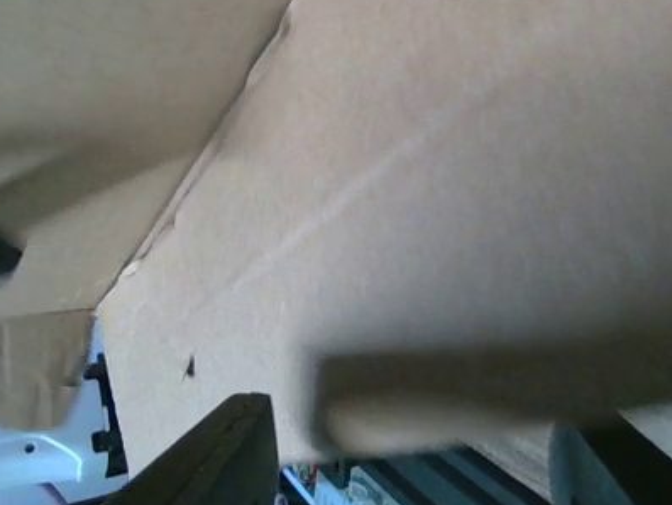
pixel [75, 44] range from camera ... 7.6 cm
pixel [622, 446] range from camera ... 7.6 cm
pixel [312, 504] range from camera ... 53.3 cm
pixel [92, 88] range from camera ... 8.5 cm
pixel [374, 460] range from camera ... 44.6 cm
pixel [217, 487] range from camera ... 8.0 cm
